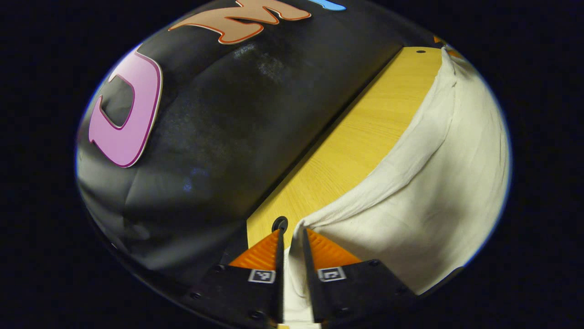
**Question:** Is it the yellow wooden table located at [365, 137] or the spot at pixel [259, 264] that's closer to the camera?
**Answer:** the spot at pixel [259, 264]

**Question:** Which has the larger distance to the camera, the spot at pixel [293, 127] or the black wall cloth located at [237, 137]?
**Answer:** the spot at pixel [293, 127]

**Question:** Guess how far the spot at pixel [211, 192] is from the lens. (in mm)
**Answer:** about 282 millimetres

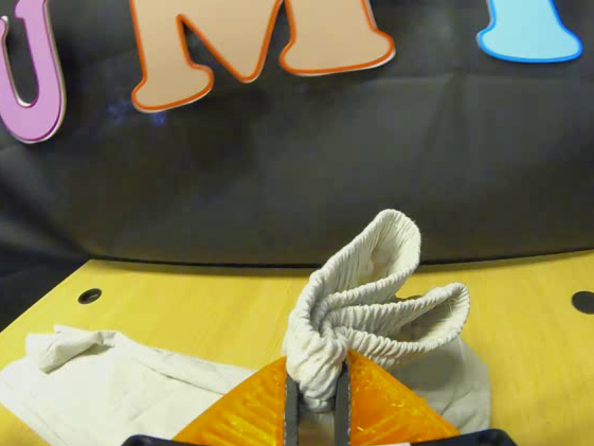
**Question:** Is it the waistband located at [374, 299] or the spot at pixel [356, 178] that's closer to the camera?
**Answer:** the waistband located at [374, 299]

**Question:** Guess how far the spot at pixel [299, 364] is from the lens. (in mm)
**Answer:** about 110 millimetres

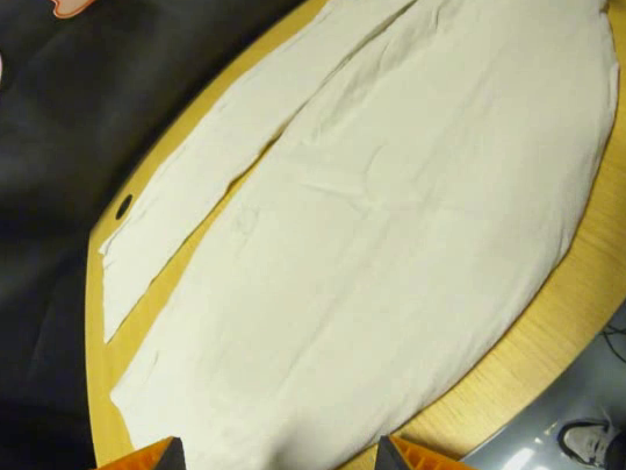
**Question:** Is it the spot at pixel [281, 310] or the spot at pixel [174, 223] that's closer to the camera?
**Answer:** the spot at pixel [281, 310]

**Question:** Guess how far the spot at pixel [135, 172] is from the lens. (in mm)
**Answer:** about 665 millimetres

